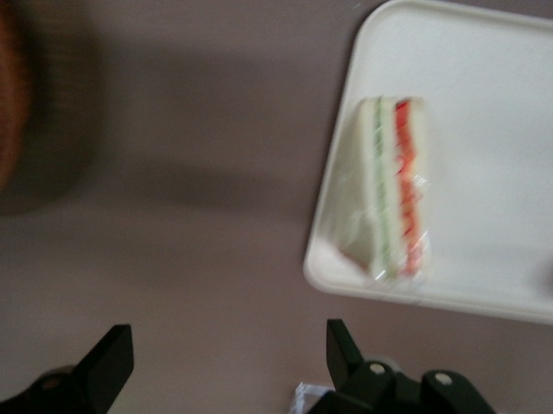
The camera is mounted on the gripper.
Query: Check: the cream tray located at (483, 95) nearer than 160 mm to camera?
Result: No.
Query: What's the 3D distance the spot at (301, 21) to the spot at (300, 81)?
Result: Approx. 43 mm.
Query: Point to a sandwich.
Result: (392, 191)
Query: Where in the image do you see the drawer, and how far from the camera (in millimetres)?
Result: This photo doesn't show any drawer.
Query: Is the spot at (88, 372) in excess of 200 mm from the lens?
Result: No.
